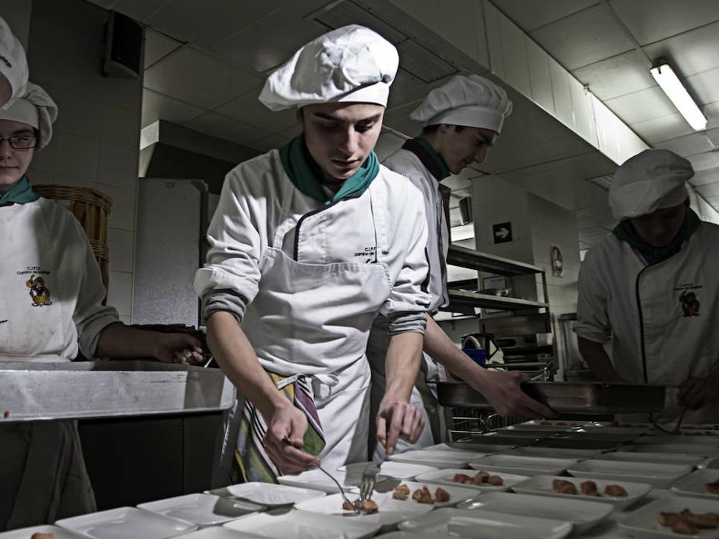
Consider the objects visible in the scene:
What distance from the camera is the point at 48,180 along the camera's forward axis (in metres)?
2.77

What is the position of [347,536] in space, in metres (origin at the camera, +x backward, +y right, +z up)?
(-0.73, -0.02, -0.34)

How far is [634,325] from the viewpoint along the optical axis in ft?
7.75

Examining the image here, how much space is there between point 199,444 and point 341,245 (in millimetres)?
1412

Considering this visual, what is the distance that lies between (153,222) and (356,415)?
2400 millimetres

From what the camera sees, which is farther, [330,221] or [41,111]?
[41,111]

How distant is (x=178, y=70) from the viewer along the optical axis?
155 inches

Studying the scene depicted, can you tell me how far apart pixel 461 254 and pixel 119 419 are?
2.83m

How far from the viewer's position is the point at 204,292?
3.80ft

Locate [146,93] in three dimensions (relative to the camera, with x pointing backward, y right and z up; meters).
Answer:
(-4.19, -1.59, 1.31)

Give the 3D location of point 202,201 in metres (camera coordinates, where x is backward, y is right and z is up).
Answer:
(-3.48, -0.97, 0.42)

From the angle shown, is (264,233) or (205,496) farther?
(264,233)

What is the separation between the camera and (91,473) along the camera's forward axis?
191 centimetres

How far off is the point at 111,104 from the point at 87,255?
1747 millimetres

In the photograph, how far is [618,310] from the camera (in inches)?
95.0

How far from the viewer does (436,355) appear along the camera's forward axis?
171 cm

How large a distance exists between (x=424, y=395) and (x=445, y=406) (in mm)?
104

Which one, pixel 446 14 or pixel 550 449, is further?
pixel 446 14

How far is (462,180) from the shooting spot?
20.7 ft

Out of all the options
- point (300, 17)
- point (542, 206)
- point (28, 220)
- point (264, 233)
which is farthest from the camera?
point (542, 206)

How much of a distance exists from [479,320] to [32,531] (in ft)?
17.9

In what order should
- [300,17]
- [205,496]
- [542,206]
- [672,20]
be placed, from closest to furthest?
[205,496] < [300,17] < [672,20] < [542,206]

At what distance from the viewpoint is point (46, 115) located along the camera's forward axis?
1625 millimetres
